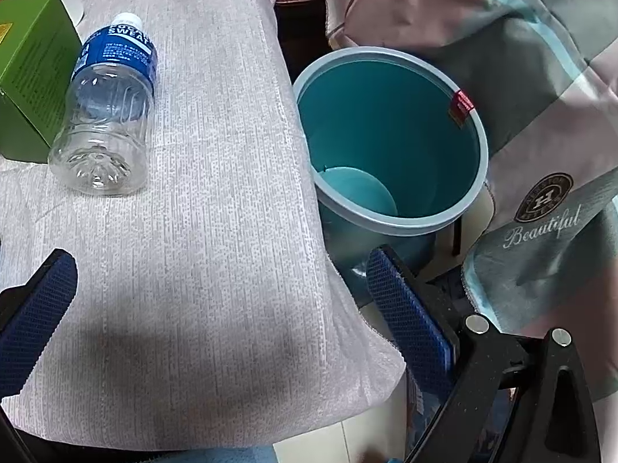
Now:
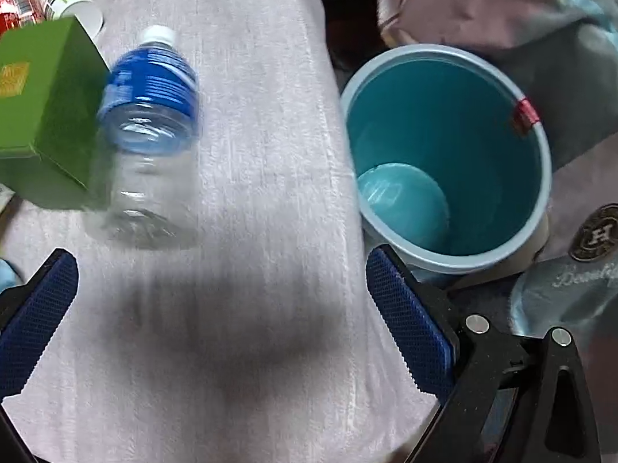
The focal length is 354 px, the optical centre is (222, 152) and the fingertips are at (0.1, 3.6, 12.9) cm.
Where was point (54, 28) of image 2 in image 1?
out of view
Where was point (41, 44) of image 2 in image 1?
[23, 10]
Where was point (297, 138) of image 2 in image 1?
[255, 104]
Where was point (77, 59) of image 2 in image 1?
[54, 26]
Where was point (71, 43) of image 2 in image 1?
[50, 12]
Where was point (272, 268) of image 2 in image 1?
[236, 208]
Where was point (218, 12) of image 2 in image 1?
[187, 10]
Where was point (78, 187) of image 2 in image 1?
[45, 145]
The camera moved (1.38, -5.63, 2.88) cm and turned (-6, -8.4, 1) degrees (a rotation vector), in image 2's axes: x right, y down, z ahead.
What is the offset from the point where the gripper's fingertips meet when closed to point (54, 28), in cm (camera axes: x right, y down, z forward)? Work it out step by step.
In image 1: out of view, so can't triangulate
Estimated depth: about 19.3 cm
Right of the camera: about -10.5 cm
Down from the camera: about -7.7 cm
Offset = (right, down, depth) - fingertips = (-10.5, -7.7, 19.3) - (0.1, 3.6, 12.9) = (-10.6, -11.3, 6.4) cm
Between the fingers? no
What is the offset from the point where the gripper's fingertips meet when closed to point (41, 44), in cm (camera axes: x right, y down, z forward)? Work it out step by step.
In image 1: (23, 10)
Lens distortion: too large to triangulate
Estimated depth: about 18.9 cm
Right of the camera: about -11.1 cm
Down from the camera: about -6.6 cm
Offset = (right, down, depth) - fingertips = (-11.1, -6.6, 18.9) - (0.1, 3.6, 12.9) = (-11.2, -10.2, 6.0) cm
Between the fingers? no
